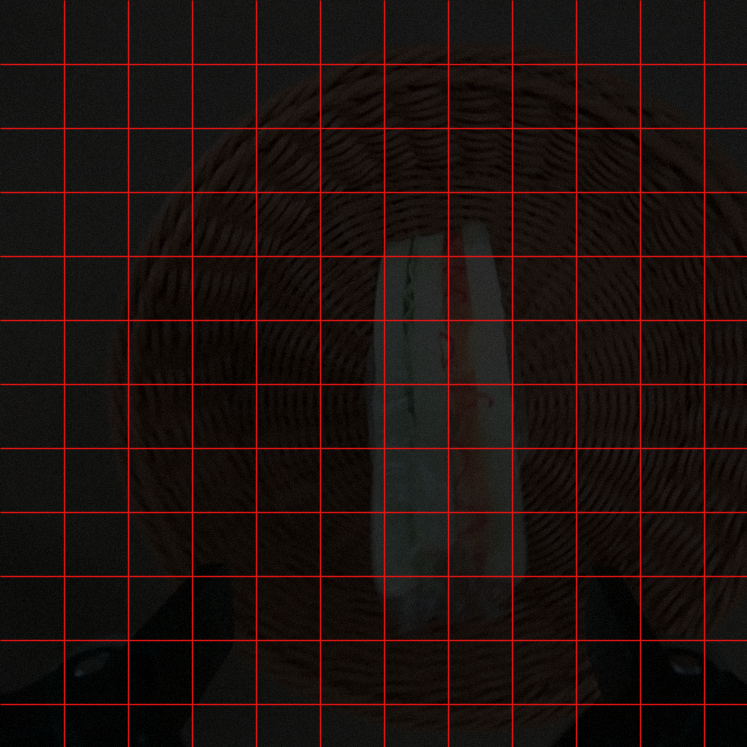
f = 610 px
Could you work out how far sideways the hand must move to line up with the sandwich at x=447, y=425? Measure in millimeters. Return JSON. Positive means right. {"right_mm": 9}
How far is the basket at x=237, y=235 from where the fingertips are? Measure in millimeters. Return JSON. {"estimate_mm": 168}
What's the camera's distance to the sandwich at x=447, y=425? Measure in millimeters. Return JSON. {"estimate_mm": 205}
